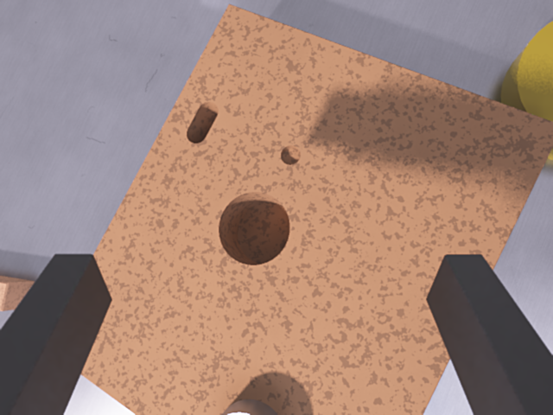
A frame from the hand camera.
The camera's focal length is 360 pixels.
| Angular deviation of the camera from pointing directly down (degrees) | 14 |
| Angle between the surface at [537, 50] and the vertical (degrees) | 90 |
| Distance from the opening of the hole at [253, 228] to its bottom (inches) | 1.2 |
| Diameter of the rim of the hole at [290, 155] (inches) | 0.4 |
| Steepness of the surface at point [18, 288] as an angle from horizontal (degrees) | 90 |
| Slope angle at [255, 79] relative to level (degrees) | 0 |
